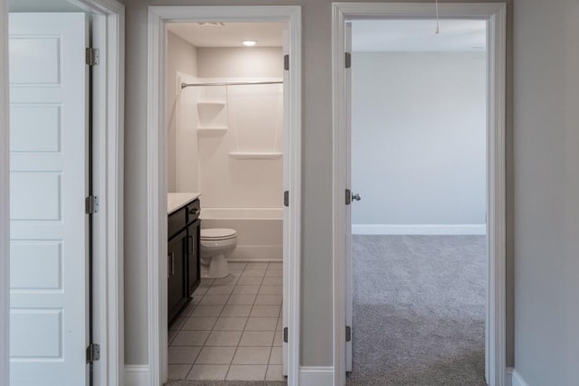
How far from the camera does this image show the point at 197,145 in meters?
5.70

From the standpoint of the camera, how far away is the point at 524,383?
94.3 inches

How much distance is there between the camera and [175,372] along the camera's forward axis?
9.14 ft

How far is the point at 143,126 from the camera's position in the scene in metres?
2.53

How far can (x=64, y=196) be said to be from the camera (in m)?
2.36

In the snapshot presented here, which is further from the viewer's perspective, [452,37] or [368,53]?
[368,53]

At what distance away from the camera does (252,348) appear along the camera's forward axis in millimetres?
3133

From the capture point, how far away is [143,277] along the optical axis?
8.42 ft

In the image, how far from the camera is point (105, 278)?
245cm

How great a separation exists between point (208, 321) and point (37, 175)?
1.74 m

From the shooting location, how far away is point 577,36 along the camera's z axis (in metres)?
1.88

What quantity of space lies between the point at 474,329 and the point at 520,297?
104cm

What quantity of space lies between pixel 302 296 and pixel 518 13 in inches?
69.1

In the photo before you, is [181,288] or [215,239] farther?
[215,239]

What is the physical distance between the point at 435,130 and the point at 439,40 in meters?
1.31

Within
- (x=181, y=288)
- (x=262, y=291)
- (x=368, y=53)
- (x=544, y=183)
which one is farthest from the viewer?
(x=368, y=53)

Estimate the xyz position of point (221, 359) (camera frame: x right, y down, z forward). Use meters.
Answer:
(-0.41, 1.00, 2.97)

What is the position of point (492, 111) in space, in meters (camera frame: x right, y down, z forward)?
(1.02, -0.41, 2.50)

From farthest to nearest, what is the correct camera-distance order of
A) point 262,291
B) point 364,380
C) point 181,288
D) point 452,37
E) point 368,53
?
point 368,53 → point 452,37 → point 262,291 → point 181,288 → point 364,380

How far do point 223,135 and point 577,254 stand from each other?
434 centimetres

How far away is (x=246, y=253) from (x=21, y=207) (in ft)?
11.0

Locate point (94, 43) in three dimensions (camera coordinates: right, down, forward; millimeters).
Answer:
(-942, -721, 2402)
